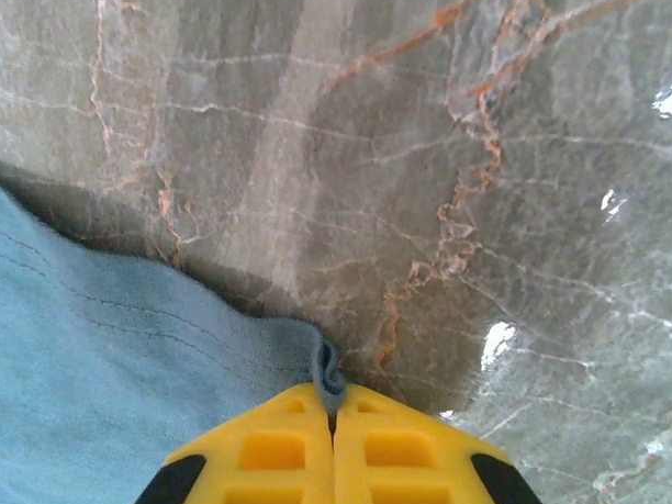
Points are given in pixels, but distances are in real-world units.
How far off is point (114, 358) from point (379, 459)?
2.57 inches

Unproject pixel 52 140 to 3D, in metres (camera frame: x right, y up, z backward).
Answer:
(-0.055, 0.022, -0.082)

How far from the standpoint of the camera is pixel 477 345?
0.080 metres

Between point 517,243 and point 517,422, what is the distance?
0.040 meters

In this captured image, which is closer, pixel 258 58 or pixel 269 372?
pixel 258 58

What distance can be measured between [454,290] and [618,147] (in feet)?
0.109

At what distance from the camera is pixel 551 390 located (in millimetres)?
81

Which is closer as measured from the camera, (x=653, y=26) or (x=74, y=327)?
(x=653, y=26)

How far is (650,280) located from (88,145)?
0.332 feet

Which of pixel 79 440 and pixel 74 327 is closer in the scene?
pixel 74 327

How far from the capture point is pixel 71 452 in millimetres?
129

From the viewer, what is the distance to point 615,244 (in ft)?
0.218

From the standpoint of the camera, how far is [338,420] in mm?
74

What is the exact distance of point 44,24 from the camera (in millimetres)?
72

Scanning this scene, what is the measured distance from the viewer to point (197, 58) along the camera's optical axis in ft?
0.226

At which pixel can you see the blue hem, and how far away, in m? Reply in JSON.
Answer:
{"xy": [327, 369], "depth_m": 0.086}

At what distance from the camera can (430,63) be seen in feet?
0.201

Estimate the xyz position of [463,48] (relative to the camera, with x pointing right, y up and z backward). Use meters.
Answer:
(0.018, 0.029, -0.060)
